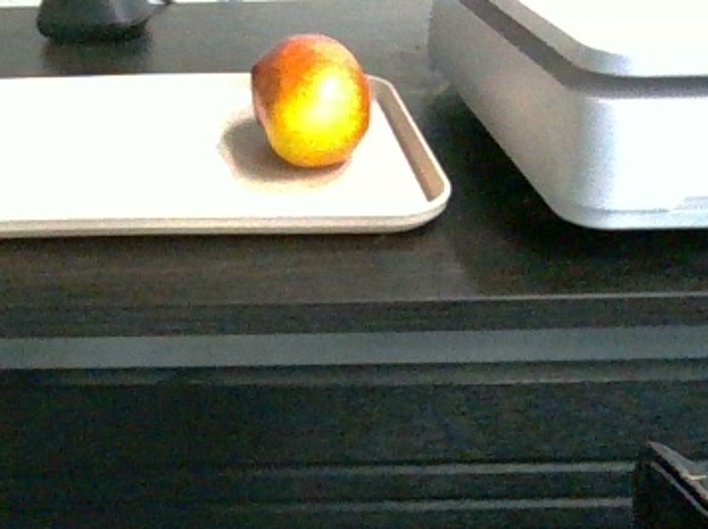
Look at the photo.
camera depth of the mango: 407 mm
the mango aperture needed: 64 mm
